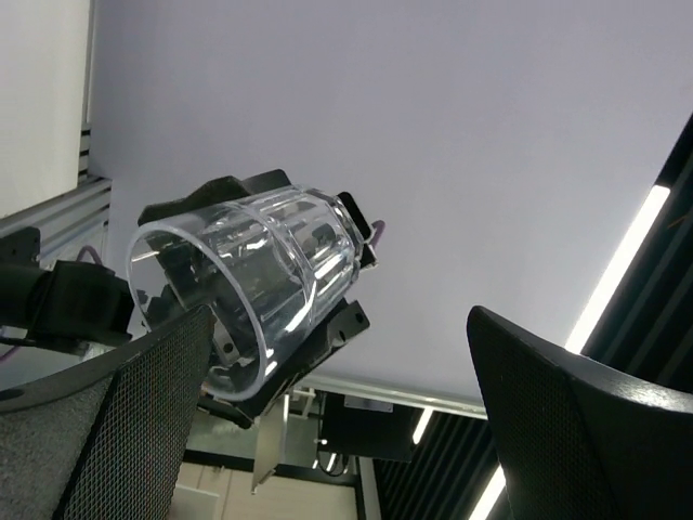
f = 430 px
estimated 3D distance, the point at (589, 465) to the point at (133, 250)	18 centimeters
farther target (the point at (232, 113), the point at (589, 465))	the point at (232, 113)
the point at (83, 210) distance to camera	63 centimeters
the point at (280, 74) or the point at (133, 250) farther away	the point at (280, 74)
measured depth of the point at (513, 142)	71 centimeters
the point at (513, 142) / the point at (232, 113) distance	46 centimeters
the point at (280, 450) distance to camera	96 centimeters
